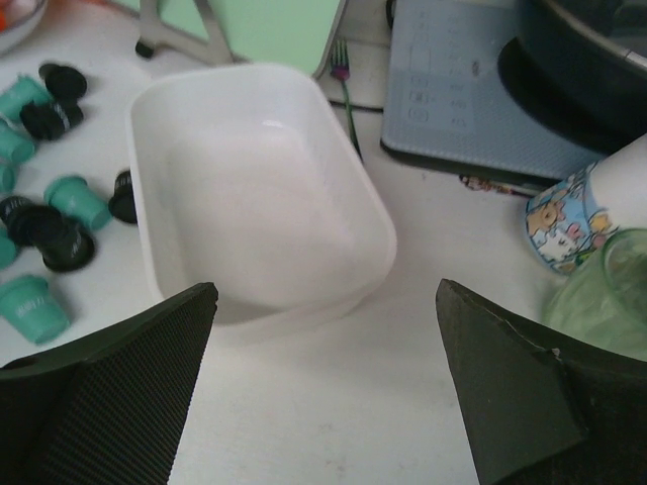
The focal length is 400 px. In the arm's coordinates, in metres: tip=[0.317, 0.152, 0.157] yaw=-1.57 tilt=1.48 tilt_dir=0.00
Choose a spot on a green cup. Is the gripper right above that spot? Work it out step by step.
Green cup: at (27, 305)
Spot straight below the gripper: (305, 392)
Error right in the picture ≈ -0.182 m
Error up in the picture ≈ 0.042 m
Picture right, in the arm's axes = (cos(yaw), sin(yaw)) = (cos(-1.57), sin(-1.57)) = (0.001, -1.000)
Picture up, in the arm's axes = (-sin(yaw), cos(yaw)) = (1.000, 0.001)
Move = error right · picture right + error up · picture up = -0.182 · (0.001, -1.000) + 0.042 · (1.000, 0.001) = (0.042, 0.182) m
New position = tip + move = (0.317, 0.152) + (0.042, 0.182) = (0.359, 0.334) m
Distance to move = √(0.042² + 0.182²) = 0.187 m
Lined up (within 0.02 m)? 0.187 ≥ 0.02, so no
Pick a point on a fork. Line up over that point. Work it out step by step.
Fork: at (340, 66)
Spot straight below the gripper: (305, 392)
Error right in the picture ≈ 0.028 m
Error up in the picture ≈ 0.367 m
Picture right, in the arm's axes = (cos(yaw), sin(yaw)) = (cos(-1.57), sin(-1.57)) = (0.001, -1.000)
Picture up, in the arm's axes = (-sin(yaw), cos(yaw)) = (1.000, 0.001)
Move = error right · picture right + error up · picture up = 0.028 · (0.001, -1.000) + 0.367 · (1.000, 0.001) = (0.367, -0.028) m
New position = tip + move = (0.317, 0.152) + (0.367, -0.028) = (0.684, 0.124) m
Distance to move = √(0.367² + (-0.028)²) = 0.368 m
Already lined up (within 0.02 m)? 0.368 ≥ 0.02, so no
